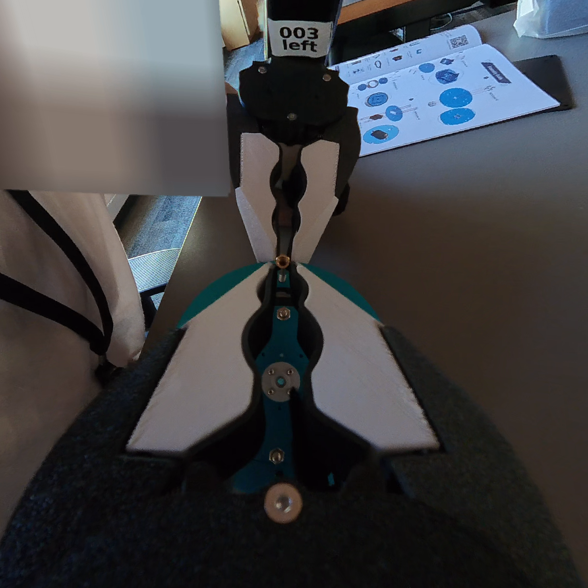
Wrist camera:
| Euclidean distance the surface at (438, 215) to the surface at (28, 259) | 321mm. |
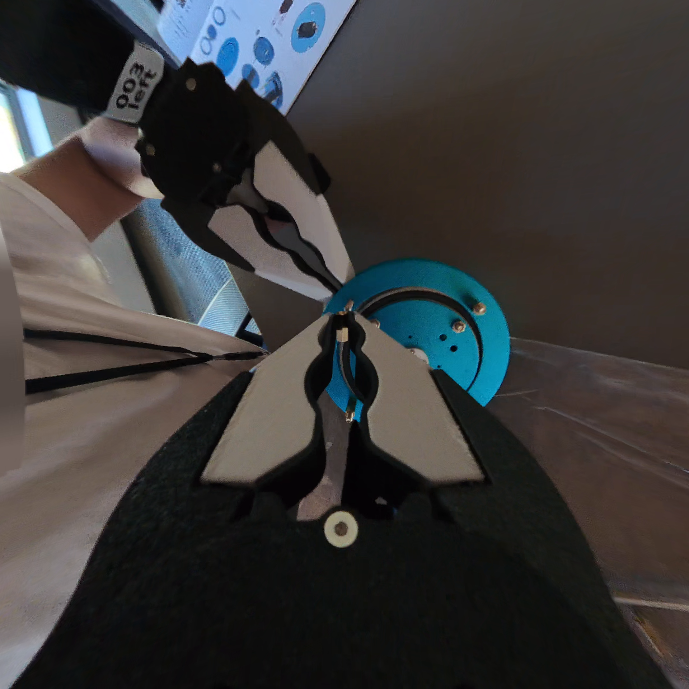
| Euclidean distance the surface at (326, 29) to the surface at (164, 29) | 292mm. |
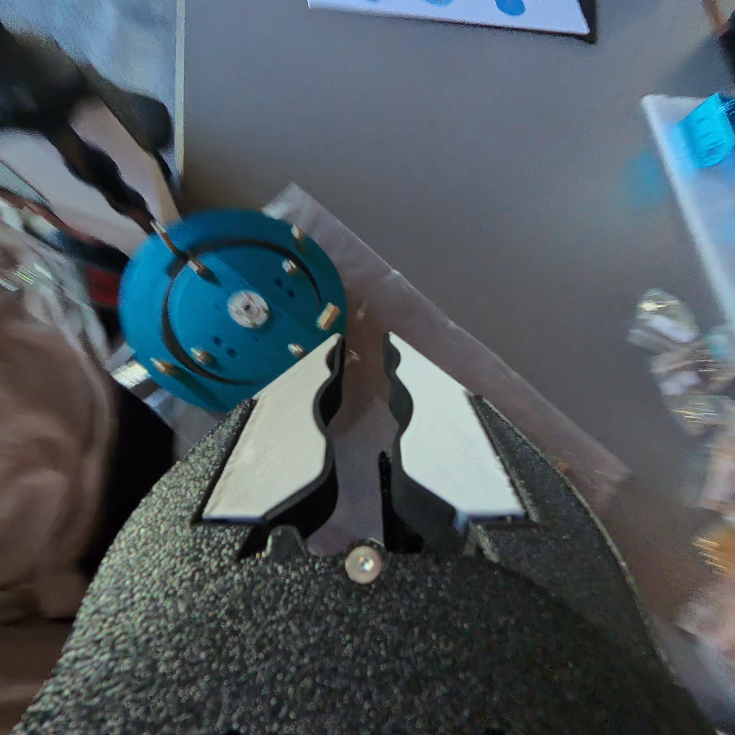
| Euclidean distance the surface at (402, 229) to the surface at (727, 641) | 348mm. |
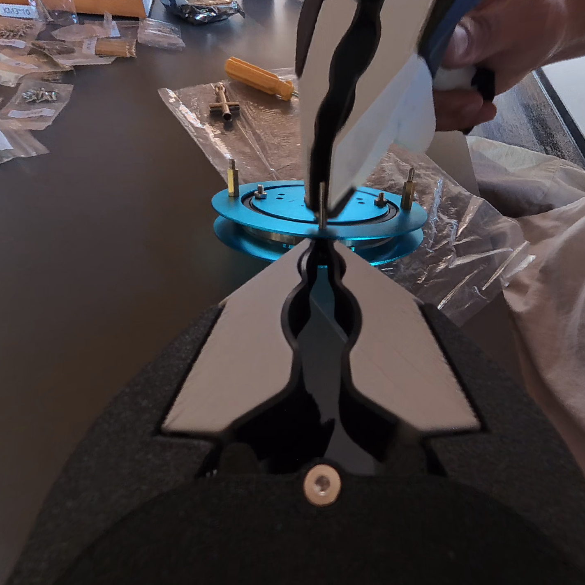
| Euclidean distance the surface at (314, 16) to the surface at (457, 126) | 108mm. |
